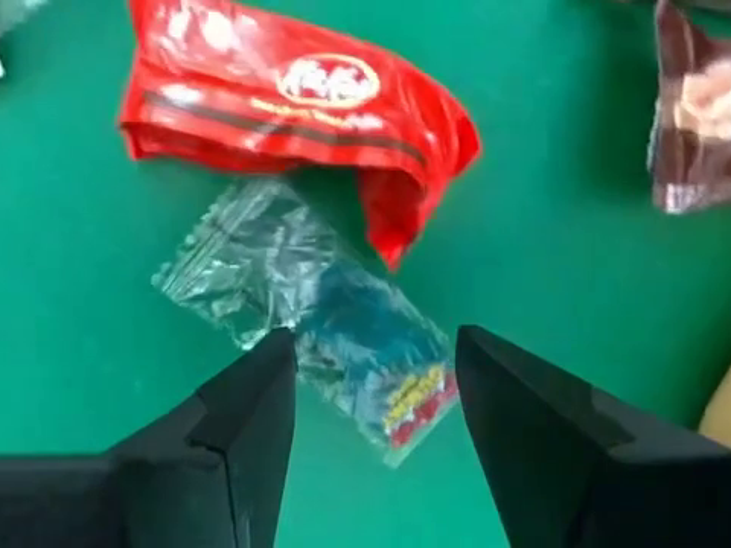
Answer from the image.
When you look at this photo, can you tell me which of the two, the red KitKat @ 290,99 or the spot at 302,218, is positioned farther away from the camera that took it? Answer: The spot at 302,218.
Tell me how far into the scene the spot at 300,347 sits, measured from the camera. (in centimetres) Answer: 11.7 centimetres.
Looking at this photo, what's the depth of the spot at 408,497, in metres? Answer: 0.133 metres.
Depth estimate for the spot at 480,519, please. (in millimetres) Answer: 138 millimetres.
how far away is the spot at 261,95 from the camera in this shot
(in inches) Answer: 3.7 inches.
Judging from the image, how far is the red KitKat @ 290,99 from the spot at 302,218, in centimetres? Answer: 2.9 centimetres.
